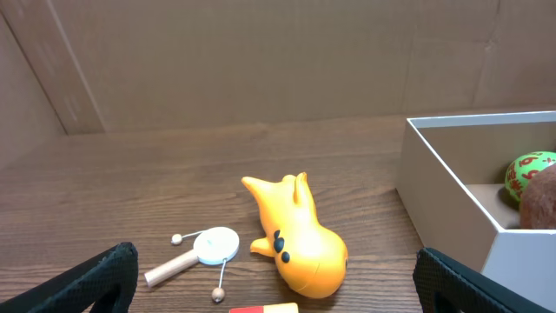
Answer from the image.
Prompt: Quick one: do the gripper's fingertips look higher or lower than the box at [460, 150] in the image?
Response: lower

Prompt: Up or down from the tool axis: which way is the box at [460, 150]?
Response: down

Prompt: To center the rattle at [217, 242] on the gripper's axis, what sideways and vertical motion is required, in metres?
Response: 0.068 m to the left; 0.151 m down

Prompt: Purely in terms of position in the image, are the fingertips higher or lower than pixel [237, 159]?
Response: lower

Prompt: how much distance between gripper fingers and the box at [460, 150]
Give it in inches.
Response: 13.5 in

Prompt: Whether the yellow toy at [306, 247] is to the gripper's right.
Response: yep

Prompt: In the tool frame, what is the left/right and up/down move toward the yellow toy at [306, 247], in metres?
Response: 0.023 m to the right; 0.099 m down

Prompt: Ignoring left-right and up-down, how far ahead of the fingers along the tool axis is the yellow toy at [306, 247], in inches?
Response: 4.3 in

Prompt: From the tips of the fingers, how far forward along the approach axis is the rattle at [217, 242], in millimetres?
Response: 170 mm

